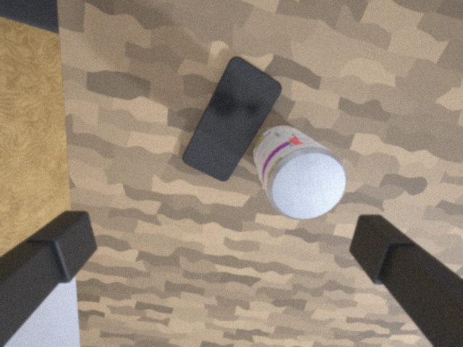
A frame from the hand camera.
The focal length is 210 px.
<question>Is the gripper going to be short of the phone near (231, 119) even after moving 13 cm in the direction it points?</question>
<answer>Yes</answer>
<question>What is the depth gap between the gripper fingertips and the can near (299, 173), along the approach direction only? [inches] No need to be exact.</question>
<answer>4 in</answer>
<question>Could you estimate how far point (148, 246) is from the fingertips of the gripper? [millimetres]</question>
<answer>311 mm</answer>
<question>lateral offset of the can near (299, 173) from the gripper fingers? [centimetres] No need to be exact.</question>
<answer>6 cm to the right</answer>
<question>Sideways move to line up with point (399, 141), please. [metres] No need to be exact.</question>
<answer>0.24 m to the right</answer>
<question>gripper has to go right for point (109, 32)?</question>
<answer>No</answer>
